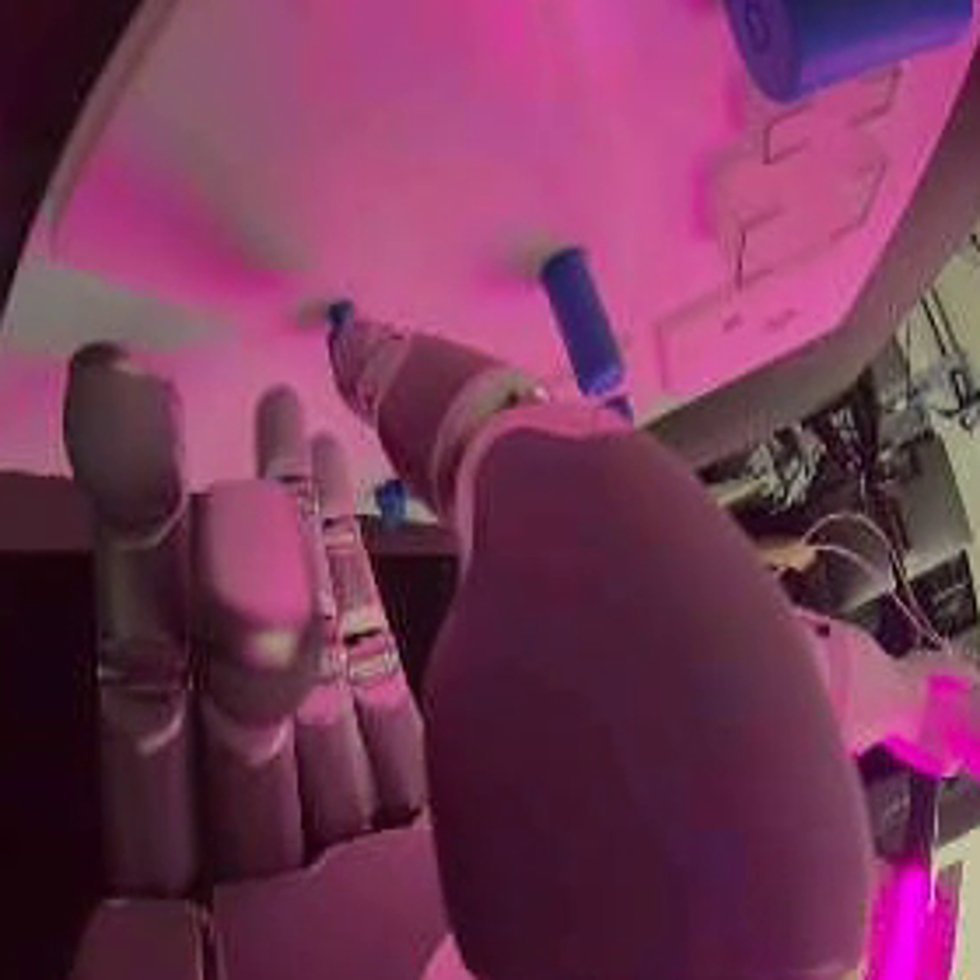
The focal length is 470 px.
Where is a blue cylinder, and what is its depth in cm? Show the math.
Position in the image: (568, 278)
Edge pixels: (558, 252), (608, 394)
Span in pixels = sqrt((608 - 558)^2 + (394 - 252)^2) = 151 px
Actual span ≈ 4.3 cm
Depth = focal length * actual span / span in pixels = 470 * 4.3 / 151 = 13.4 cm
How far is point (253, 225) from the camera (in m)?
0.10
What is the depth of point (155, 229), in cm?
8.5
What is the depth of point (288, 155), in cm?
8.6
